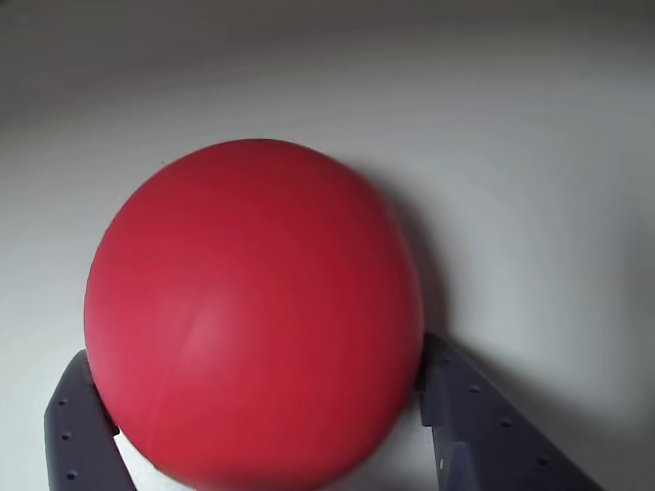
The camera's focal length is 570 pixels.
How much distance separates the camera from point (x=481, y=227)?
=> about 14.7 cm
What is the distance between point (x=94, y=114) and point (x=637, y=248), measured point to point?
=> about 17.4 cm
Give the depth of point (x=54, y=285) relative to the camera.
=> about 13.8 cm
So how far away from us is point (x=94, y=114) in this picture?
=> about 16.0 cm
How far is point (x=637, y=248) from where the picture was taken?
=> about 14.5 cm
